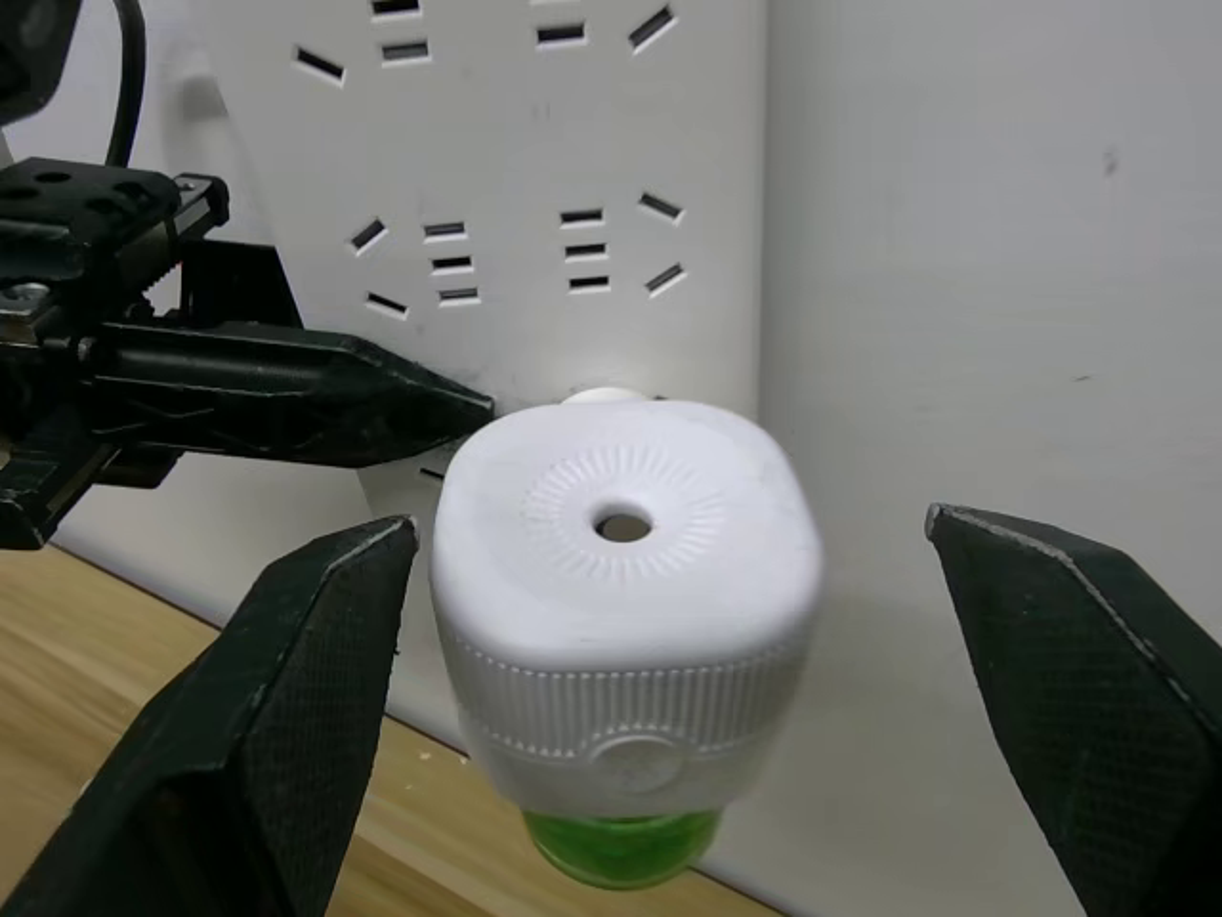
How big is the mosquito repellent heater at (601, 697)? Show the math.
Real size ≈ 8.1 cm
Opposite edges: (571, 875), (653, 399)
Size in the image = √((653 − 571)² + (875 − 399)²) = 483 px
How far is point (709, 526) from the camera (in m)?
0.101
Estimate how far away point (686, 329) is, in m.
0.144
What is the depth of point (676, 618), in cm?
8.9
